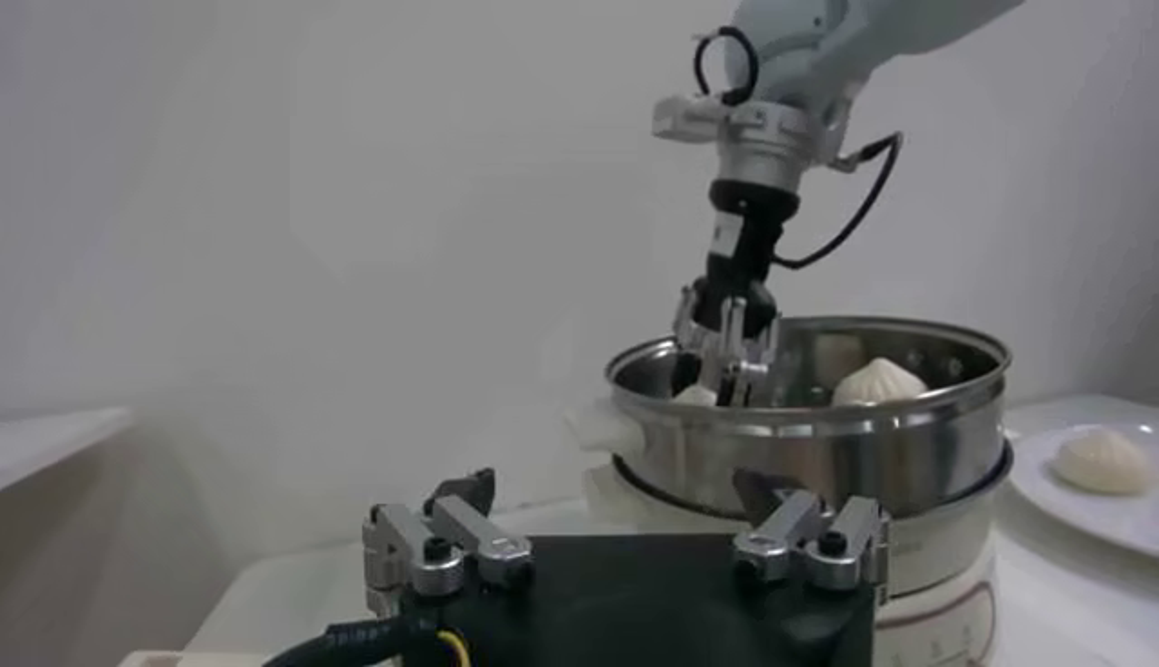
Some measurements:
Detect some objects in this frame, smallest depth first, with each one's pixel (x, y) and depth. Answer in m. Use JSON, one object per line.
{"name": "metal steamer pot", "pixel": [944, 446], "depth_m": 0.350}
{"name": "white electric cooker base", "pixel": [953, 622], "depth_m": 0.375}
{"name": "white electric cooker base", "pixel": [1067, 599], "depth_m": 0.477}
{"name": "white plate", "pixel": [1129, 522], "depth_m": 0.553}

